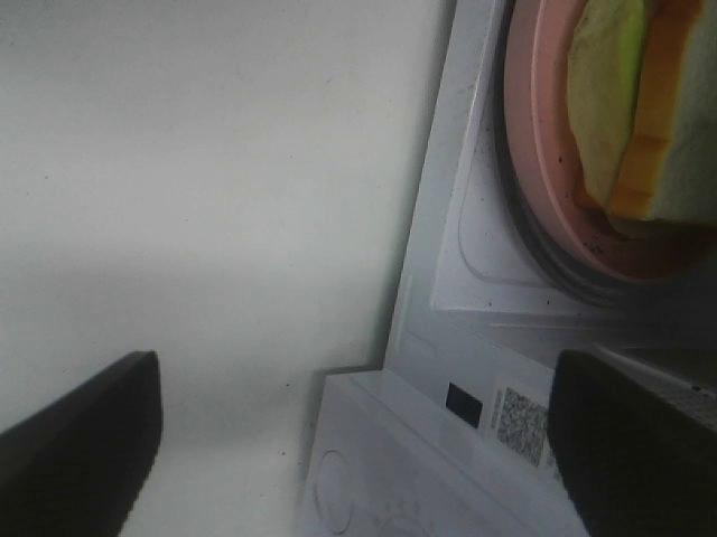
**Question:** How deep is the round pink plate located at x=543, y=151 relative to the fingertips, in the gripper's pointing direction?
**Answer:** 146 mm.

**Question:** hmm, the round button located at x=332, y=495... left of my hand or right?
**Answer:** Left.

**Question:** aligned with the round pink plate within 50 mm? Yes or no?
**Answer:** No.

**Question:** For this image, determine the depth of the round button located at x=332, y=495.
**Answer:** 285 mm.

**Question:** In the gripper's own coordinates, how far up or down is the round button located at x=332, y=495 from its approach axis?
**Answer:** 147 mm down.

